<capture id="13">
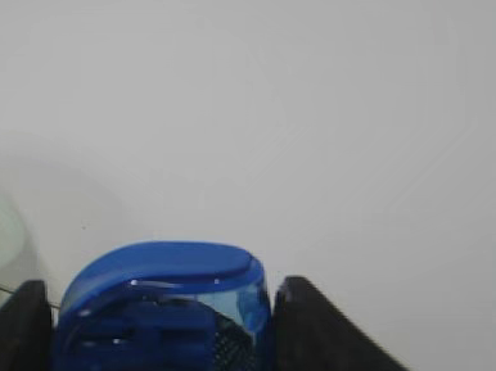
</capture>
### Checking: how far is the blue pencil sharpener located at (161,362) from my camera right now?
approx. 0.113m

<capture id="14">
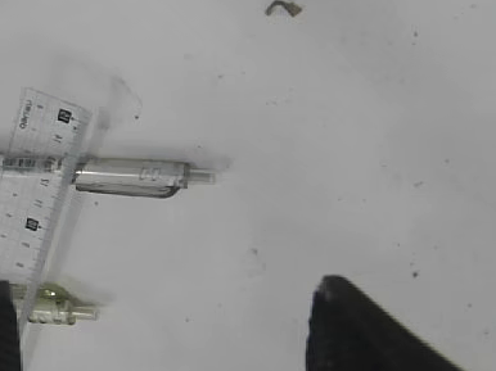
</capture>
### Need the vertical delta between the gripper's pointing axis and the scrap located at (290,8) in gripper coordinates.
up 0.028m

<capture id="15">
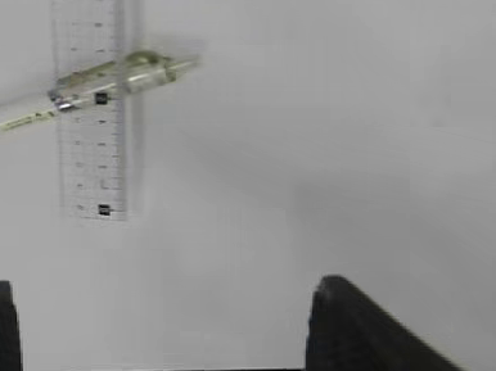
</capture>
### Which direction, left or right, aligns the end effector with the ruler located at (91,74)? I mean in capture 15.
left

